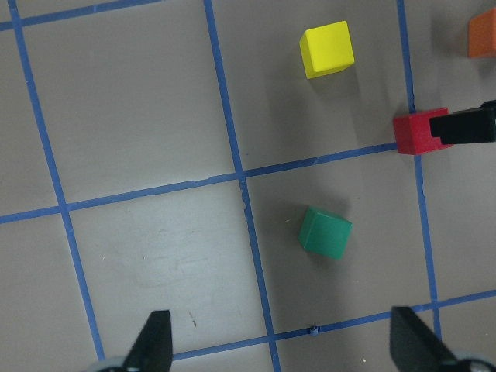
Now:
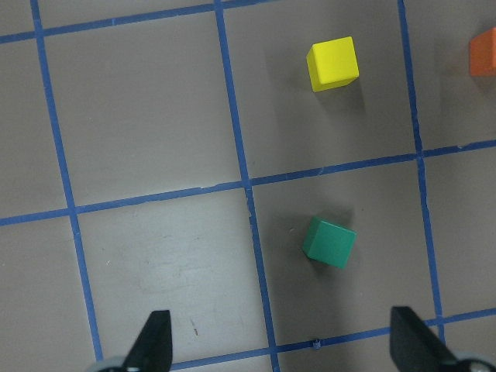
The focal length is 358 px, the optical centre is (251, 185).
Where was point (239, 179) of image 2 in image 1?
[233, 171]
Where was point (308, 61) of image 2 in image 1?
[302, 48]
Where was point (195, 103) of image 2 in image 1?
[185, 94]
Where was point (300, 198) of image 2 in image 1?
[295, 188]
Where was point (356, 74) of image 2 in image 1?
[352, 60]
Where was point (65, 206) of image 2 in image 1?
[56, 204]
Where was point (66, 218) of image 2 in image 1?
[58, 216]
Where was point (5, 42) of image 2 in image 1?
out of view
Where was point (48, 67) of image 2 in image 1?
[29, 60]
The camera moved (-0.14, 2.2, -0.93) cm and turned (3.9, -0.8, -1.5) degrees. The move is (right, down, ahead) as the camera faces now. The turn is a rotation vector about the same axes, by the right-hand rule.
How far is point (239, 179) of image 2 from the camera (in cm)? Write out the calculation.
In image 1: (233, 171)
Lens distortion: small
Corrected for the turn = (233, 171) rotated by (-3.9, 0.8, 1.5) degrees = (238, 195)
Shift in y = 195 - 179 = 16 px
Pixels from centre = 195 - 185 = 10 px
Depth = (focal length * move down - pixels from centre * move ahead) / shift = (358 * 2.2 - 10 * (-0.93)) / 16 = (787.6 - (-9.3)) / 16 = 796.9 / 16 = 49.8 cm
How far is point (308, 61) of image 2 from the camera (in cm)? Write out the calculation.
In image 1: (302, 48)
Lens distortion: small
Corrected for the turn = (302, 48) rotated by (-3.9, 0.8, 1.5) degrees = (309, 76)
Shift in y = 76 - 61 = 15 px
Pixels from centre = 76 - 185 = -109 px
Depth = (focal length * move down - pixels from centre * move ahead) / shift = (358 * 2.2 - (-109) * (-0.93)) / 15 = (787.6 - 101.37) / 15 = 686.23 / 15 = 45.7 cm
